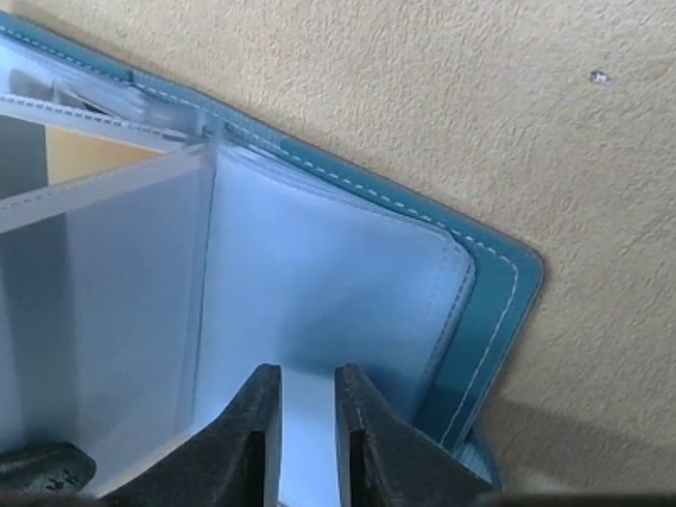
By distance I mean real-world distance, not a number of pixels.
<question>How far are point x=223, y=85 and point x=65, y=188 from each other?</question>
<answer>about 4.6 centimetres</answer>
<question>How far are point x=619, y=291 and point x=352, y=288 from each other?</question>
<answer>about 5.2 centimetres</answer>
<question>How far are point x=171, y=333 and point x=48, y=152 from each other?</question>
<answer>about 5.0 centimetres</answer>
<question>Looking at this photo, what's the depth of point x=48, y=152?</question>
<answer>about 14.3 centimetres</answer>
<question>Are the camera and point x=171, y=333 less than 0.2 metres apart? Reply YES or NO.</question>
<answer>YES</answer>
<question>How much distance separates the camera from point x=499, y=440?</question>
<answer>about 14.0 centimetres</answer>
